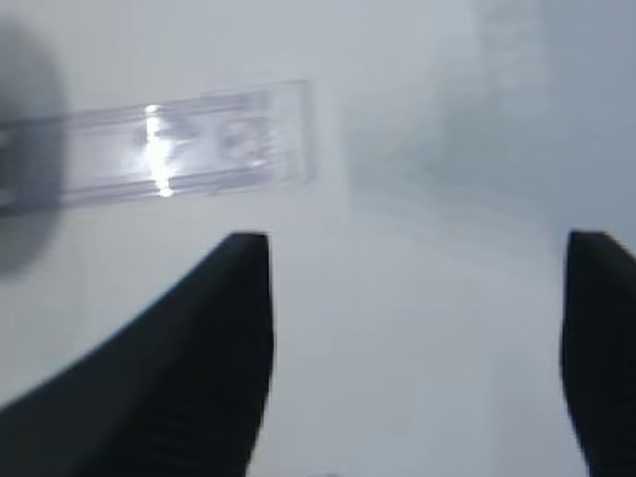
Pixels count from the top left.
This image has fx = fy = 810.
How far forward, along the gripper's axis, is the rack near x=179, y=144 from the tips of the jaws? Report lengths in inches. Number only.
6.8
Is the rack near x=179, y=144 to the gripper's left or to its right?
left
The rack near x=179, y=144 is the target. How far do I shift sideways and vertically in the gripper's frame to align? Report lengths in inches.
left by 3.4, then down by 2.0
